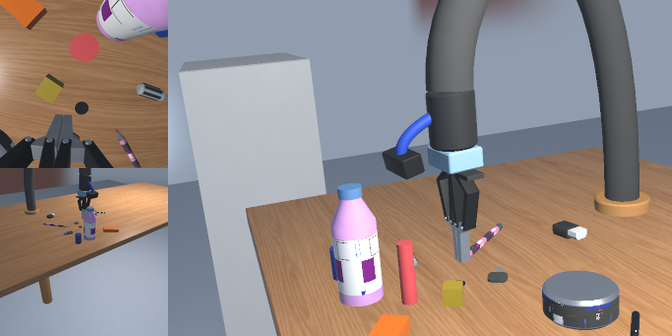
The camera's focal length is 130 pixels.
* **depth reading for the screwdriver located at (153, 93):** 6.5in
* **the pen located at (127, 149) range from camera:** 7.4in
* **the block located at (49, 88) camera distance:** 5.7in
* **the cylinder located at (84, 47) ↔ the screwdriver located at (153, 93) distance:** 5.1in
* **depth to the cylinder located at (84, 47):** 3.4in
